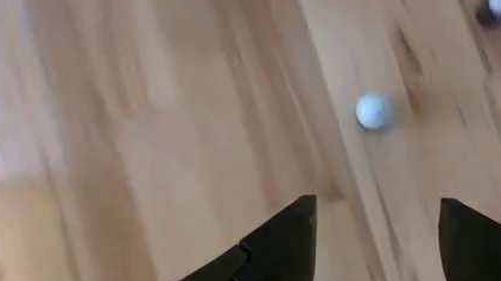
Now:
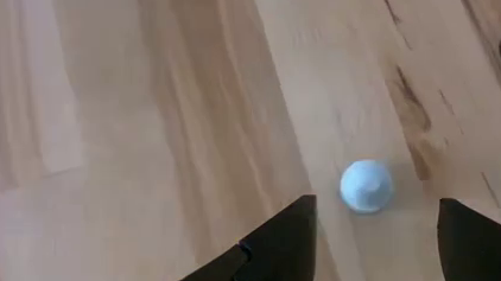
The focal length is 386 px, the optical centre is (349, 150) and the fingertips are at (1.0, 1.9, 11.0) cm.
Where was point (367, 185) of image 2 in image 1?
[374, 111]
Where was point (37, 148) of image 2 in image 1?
[143, 84]
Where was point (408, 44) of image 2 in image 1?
[407, 9]
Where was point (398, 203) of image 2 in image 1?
[397, 124]
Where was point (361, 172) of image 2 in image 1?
[370, 102]
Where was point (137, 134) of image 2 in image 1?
[212, 78]
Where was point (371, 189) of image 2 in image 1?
[377, 114]
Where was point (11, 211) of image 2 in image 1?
[132, 136]
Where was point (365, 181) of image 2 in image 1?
[373, 109]
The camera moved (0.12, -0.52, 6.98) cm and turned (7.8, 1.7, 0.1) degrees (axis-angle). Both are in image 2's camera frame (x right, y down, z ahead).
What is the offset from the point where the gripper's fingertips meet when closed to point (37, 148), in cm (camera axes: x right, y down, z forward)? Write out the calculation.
Match in image 1: (143, 84)
Lens distortion: small
Without the rotation = (143, 84) rotated by (-7.8, -1.7, -0.1) degrees = (131, 137)
Shift in x = 131 - 37 = 94 px
Pixels from centre = 131 - 349 = -218 px
Depth = (focal length * move right - pixels from centre * move ahead) / shift = (386 * 0.12 - (-218) * 6.98) / 94 = (46.32 - (-1521.64)) / 94 = 1567.96 / 94 = 16.7 cm
Right of the camera ≈ -13.7 cm
Down from the camera ≈ -0.1 cm
From the fingertips = (right, down, depth) - fingertips = (-13.7, -0.1, 16.7) - (1.0, 1.9, 11.0) = (-14.7, -2.0, 5.7) cm
If I closed now, would that point be between the fingertips? no
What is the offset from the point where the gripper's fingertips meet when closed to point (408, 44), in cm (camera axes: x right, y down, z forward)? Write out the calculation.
Match in image 1: (407, 9)
Lens distortion: small
Without the rotation = (407, 9) rotated by (-7.8, -1.7, -0.1) degrees = (393, 66)
Shift in y = 66 - 44 = 22 px
Pixels from centre = 66 - 150 = -84 px
Depth = (focal length * move down - pixels from centre * move ahead) / shift = (386 * (-0.52) - (-84) * 6.98) / 22 = (-200.72 - (-586.32)) / 22 = 385.6 / 22 = 17.5 cm
Right of the camera = (x - centre x) * depth / focal length = (408 - 349) * 17.5 / 386 = 2.7 cm
Down from the camera = (y - centre y) * depth / focal length = (44 - 150) * 17.5 / 386 = -4.8 cm
From the fingertips = (right, down, depth) - fingertips = (2.7, -4.8, 17.5) - (1.0, 1.9, 11.0) = (1.7, -6.7, 6.5) cm
If I closed now, would that point be between the fingertips? no
